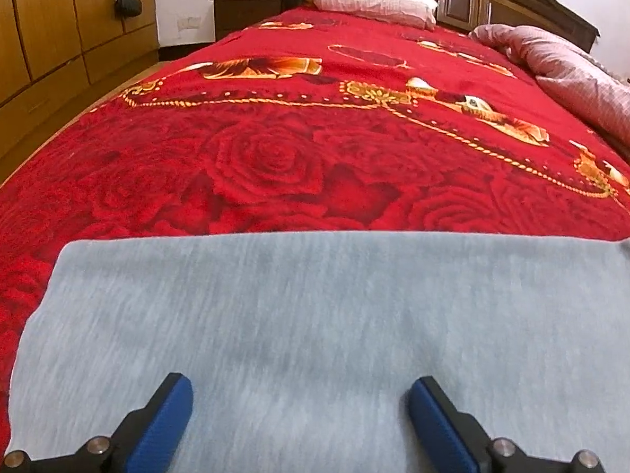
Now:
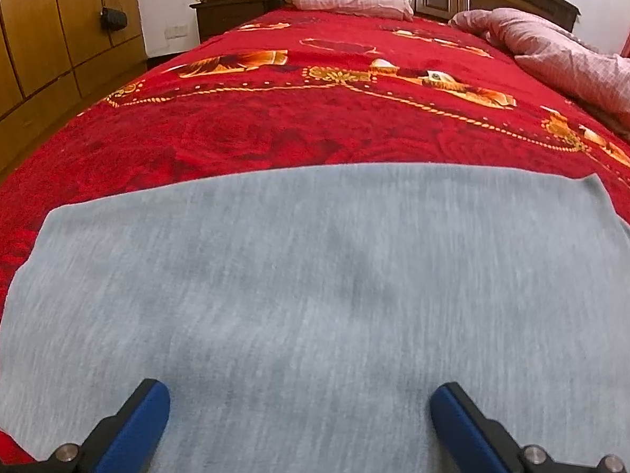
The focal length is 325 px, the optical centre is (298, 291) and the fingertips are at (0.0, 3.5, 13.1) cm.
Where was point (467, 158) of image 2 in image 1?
[520, 215]
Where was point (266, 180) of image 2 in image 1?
[334, 247]
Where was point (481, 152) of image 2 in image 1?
[531, 206]
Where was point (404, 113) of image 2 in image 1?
[452, 149]
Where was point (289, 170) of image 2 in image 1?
[359, 234]
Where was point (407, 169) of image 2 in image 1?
[479, 241]
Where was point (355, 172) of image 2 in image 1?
[430, 242]
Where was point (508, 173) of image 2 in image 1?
[565, 243]
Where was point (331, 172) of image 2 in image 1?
[404, 240]
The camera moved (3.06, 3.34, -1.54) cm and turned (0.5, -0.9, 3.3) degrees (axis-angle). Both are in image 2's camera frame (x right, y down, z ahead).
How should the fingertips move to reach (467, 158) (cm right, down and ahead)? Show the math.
Match in image 1: (520, 215)
Lens distortion: too large to triangulate
Estimated depth ~ 18.6 cm
Right of the camera ~ 11.5 cm
Down from the camera ~ -9.0 cm
From the fingertips = (right, down, depth) - fingertips = (11.5, -9.0, 18.6) - (0.0, 3.5, 13.1) = (11.5, -12.5, 5.5) cm
Between the fingers? no
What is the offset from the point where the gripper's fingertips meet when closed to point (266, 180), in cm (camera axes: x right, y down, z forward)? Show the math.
Match in image 1: (334, 247)
Lens distortion: small
Corrected for the turn = (334, 247) rotated by (-0.5, 0.9, -3.3) degrees = (337, 248)
Shift in x = 337 - 266 = 71 px
Pixels from centre = 337 - 298 = 39 px
Depth = (focal length * move right - pixels from centre * move ahead) / shift = (325 * 3.06 - 39 * (-1.54)) / 71 = (994.5 - (-60.06)) / 71 = 1054.56 / 71 = 14.9 cm
Right of the camera ~ -1.5 cm
Down from the camera ~ -5.3 cm
From the fingertips = (right, down, depth) - fingertips = (-1.5, -5.3, 14.9) - (0.0, 3.5, 13.1) = (-1.5, -8.8, 1.8) cm
Between the fingers? no
